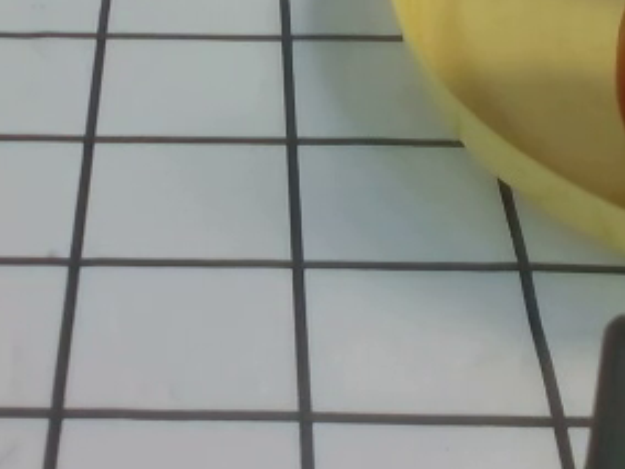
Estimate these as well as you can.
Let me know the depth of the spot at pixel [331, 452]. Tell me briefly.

It's about 25.7 cm away.

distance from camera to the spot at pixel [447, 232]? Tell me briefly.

Its depth is about 29.9 cm.

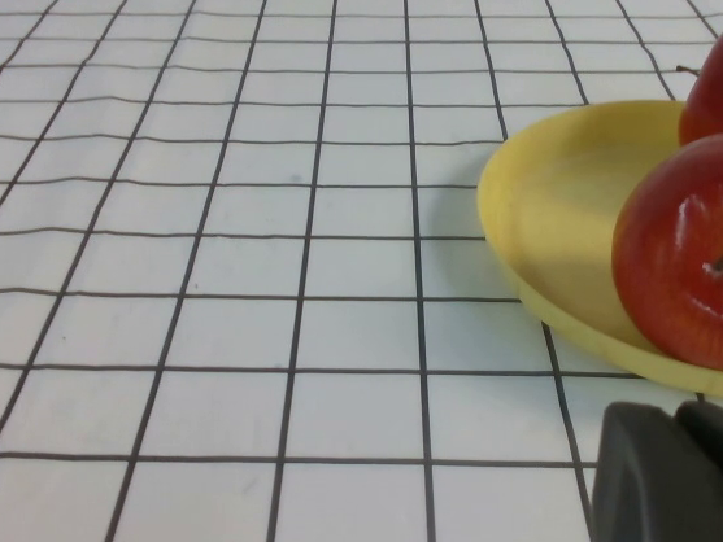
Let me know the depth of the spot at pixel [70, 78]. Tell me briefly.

It's about 47.2 cm away.

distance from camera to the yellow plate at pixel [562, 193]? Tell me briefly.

Its depth is about 36.7 cm.

